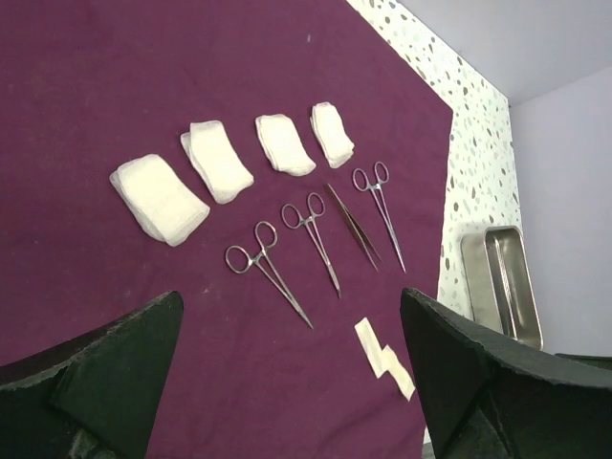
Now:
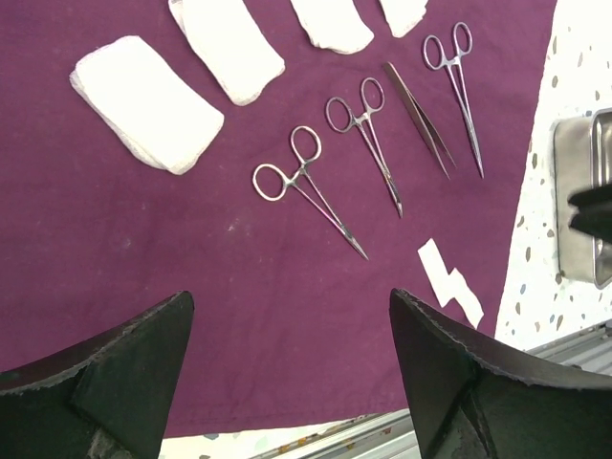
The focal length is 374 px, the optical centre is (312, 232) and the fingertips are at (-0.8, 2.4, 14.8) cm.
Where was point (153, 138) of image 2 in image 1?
[159, 218]
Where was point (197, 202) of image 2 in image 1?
[183, 268]
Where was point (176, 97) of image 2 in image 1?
[178, 193]
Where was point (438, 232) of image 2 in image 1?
[371, 313]
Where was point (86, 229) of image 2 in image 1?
[100, 279]
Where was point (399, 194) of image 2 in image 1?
[337, 278]
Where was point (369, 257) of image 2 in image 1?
[314, 327]
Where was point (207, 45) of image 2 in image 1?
[202, 163]
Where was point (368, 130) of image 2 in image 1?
[313, 229]
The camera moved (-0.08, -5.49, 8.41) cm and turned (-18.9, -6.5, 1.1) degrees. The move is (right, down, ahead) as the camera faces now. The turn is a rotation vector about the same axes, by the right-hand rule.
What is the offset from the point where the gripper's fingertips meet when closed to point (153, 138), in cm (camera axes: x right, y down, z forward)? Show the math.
Match in image 1: (159, 218)
Lens distortion: small
With the camera's turn undone = (159, 218) rotated by (18.9, 6.5, -1.1) degrees = (197, 94)
Parallax in x = 197 - 153 = 44 px
Pixels from centre = 197 - 312 = -115 px
Depth = (focal length * move right - pixels from centre * move ahead) / parallax = (374 * (-0.08) - (-115) * 8.41) / 44 = (-29.92 - (-967.15)) / 44 = 937.23 / 44 = 21.3 cm
Right of the camera = (x - centre x) * depth / focal length = (153 - 312) * 21.3 / 374 = -9.1 cm
Down from the camera = (y - centre y) * depth / focal length = (138 - 232) * 21.3 / 374 = -5.4 cm
From the fingertips = (right, down, depth) - fingertips = (-9.1, -5.4, 21.3) - (-0.8, 2.4, 14.8) = (-8.3, -7.8, 6.5) cm
If I closed now, would that point be between the fingertips? no
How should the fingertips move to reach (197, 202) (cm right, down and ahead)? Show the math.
Match in image 1: (183, 268)
Lens distortion: small
With the camera's turn undone = (183, 268) rotated by (18.9, 6.5, -1.1) degrees = (226, 146)
Parallax in y = 146 - 202 = -56 px
Pixels from centre = 146 - 232 = -86 px
Depth = (focal length * move down - pixels from centre * move ahead) / parallax = (374 * (-5.49) - (-86) * 8.41) / (-56) = (-2053.26 - (-723.26)) / (-56) = -1330 / (-56) = 23.8 cm
Right of the camera = (x - centre x) * depth / focal length = (197 - 312) * 23.8 / 374 = -7.3 cm
Down from the camera = (y - centre y) * depth / focal length = (202 - 232) * 23.8 / 374 = -1.9 cm
From the fingertips = (right, down, depth) - fingertips = (-7.3, -1.9, 23.8) - (-0.8, 2.4, 14.8) = (-6.5, -4.3, 9.0) cm
If I closed now, would that point be between the fingertips? no
